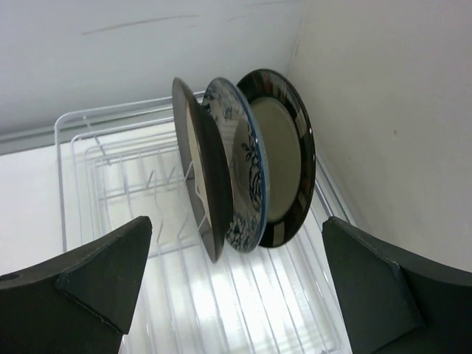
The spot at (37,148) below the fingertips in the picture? No.
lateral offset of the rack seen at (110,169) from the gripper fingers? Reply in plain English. 0.211 m left, roughly.
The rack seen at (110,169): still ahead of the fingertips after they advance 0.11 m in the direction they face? yes
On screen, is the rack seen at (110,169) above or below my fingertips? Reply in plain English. In the photo, the rack seen at (110,169) is above the fingertips.
